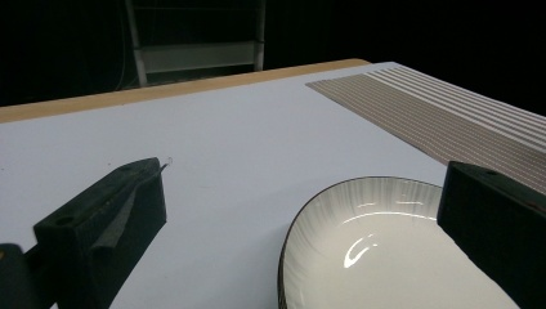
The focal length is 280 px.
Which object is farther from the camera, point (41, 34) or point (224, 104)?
point (41, 34)

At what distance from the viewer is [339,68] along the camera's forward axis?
0.59 meters

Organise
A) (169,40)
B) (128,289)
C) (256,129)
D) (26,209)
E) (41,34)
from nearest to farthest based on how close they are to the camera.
(128,289) → (26,209) → (256,129) → (41,34) → (169,40)

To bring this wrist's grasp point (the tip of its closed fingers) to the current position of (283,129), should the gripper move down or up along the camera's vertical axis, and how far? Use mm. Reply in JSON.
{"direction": "up", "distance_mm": 41}

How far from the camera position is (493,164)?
1.113ft

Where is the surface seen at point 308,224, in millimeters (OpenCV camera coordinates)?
(24, 48, 192)

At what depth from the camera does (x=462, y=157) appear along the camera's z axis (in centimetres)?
34.6

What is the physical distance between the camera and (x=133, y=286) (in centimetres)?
18.5

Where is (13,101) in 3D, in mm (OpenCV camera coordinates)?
(-1269, -263, 1356)

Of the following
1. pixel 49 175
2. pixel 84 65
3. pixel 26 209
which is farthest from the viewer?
pixel 84 65

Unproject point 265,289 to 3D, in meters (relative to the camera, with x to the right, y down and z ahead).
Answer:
(-0.005, 0.093, 0.192)

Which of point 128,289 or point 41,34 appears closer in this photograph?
point 128,289

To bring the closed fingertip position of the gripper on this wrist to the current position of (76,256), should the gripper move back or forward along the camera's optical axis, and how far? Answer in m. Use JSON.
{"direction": "back", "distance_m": 0.057}

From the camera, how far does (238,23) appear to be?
1701 mm

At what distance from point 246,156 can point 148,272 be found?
0.510 ft

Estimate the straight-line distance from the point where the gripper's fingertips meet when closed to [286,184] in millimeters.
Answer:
169

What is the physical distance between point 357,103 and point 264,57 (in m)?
1.57

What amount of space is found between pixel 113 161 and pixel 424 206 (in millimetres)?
296

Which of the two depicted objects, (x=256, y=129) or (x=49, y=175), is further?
(x=256, y=129)

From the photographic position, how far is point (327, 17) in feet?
4.54

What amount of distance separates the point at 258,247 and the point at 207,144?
152 mm

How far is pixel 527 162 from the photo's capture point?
34.7cm

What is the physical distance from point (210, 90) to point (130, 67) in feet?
4.42

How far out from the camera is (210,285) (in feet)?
0.63

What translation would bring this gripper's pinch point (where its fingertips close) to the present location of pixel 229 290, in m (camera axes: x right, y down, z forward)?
(-0.039, 0.085, 0.076)

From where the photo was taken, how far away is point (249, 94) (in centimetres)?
45.0

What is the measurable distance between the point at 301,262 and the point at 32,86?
1.73m
